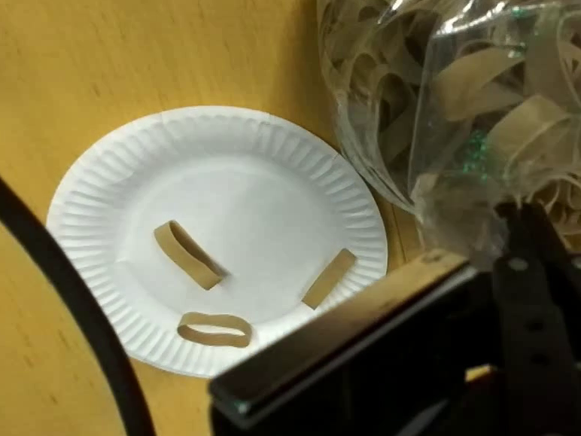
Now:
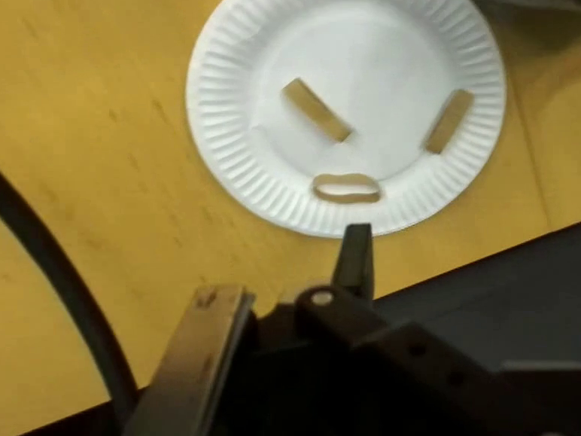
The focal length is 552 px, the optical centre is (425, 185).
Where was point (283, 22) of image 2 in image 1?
[159, 169]
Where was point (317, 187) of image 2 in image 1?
[184, 325]
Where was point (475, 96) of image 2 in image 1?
[357, 257]
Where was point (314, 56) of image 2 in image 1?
[190, 202]
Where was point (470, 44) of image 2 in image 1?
[354, 210]
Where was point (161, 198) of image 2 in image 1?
[14, 318]
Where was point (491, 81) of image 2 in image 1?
[373, 247]
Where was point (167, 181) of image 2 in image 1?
[22, 303]
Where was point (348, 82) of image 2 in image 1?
[225, 229]
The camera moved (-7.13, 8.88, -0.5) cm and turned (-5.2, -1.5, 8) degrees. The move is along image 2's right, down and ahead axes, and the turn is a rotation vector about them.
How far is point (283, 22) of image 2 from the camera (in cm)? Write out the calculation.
In image 1: (159, 169)
Lens distortion: small
With the camera's turn undone = (159, 169) rotated by (5.2, 1.5, -8) degrees = (172, 155)
Disparity in y = 155 - 22 = 133 px
Pixels from centre = 155 - 185 = -30 px
Depth = (focal length · move down - pixels from centre · move ahead) / disparity = (552 · 8.88 - (-30) · (-0.5)) / 133 = (4901.76 - 15) / 133 = 4886.76 / 133 = 36.7 cm
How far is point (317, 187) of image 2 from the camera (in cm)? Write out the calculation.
In image 1: (184, 325)
Lens distortion: small
With the camera's turn undone = (184, 325) rotated by (5.2, 1.5, -8) degrees = (223, 302)
Disparity in y = 302 - 187 = 115 px
Pixels from centre = 302 - 185 = 117 px
Depth = (focal length · move down - pixels from centre · move ahead) / disparity = (552 · 8.88 - 117 · (-0.5)) / 115 = (4901.76 - (-58.5)) / 115 = 4960.26 / 115 = 43.1 cm
